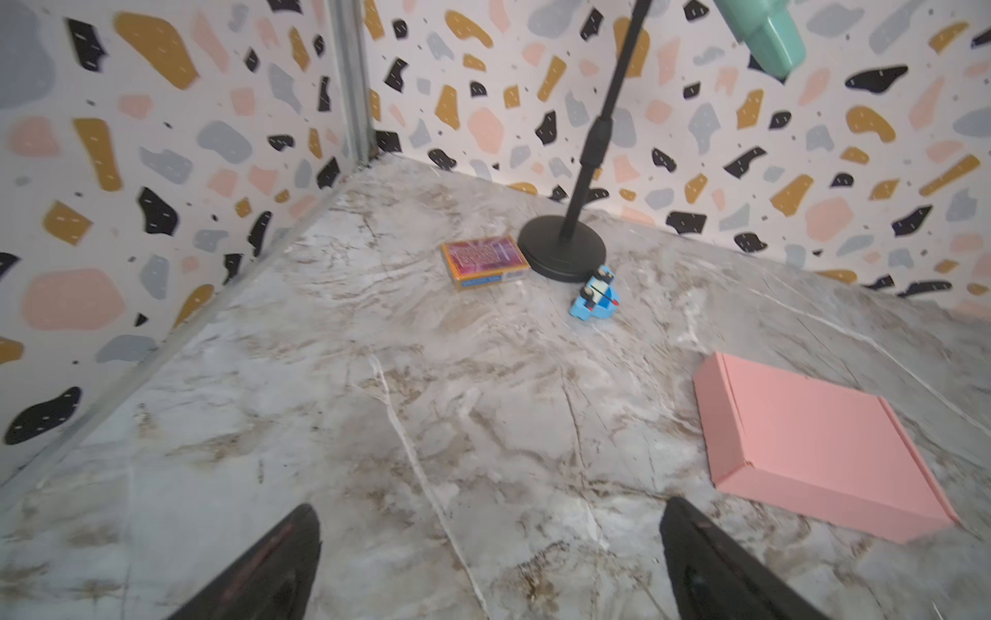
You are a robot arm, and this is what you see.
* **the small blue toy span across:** 4.2 cm
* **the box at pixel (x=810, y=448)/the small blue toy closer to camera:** the box
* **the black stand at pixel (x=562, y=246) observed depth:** 42.6 cm
